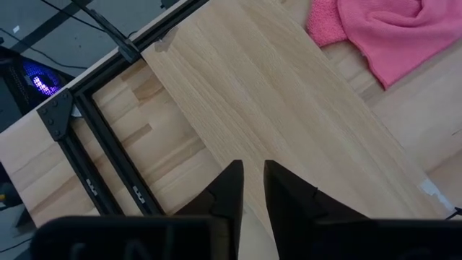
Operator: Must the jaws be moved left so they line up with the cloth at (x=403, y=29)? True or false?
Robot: false
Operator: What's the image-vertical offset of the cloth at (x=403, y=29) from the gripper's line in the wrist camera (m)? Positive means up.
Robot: +0.079
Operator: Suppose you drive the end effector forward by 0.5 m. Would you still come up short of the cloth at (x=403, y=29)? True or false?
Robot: false
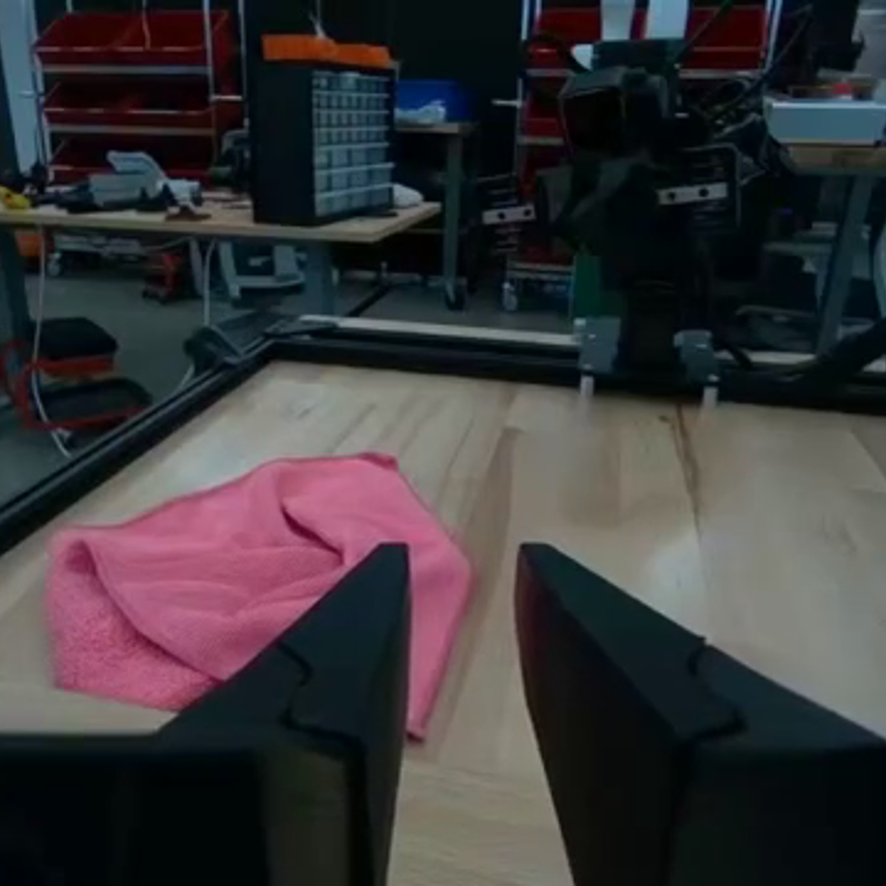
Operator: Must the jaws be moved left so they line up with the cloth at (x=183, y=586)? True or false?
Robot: true
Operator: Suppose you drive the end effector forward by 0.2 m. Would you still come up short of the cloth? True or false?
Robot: true
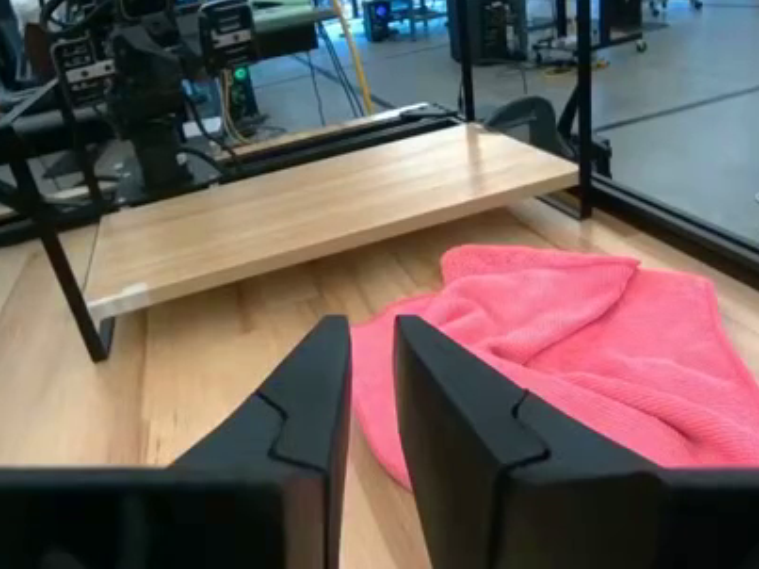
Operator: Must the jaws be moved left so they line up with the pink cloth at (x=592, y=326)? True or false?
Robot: false
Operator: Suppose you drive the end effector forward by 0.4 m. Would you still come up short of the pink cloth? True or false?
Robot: false
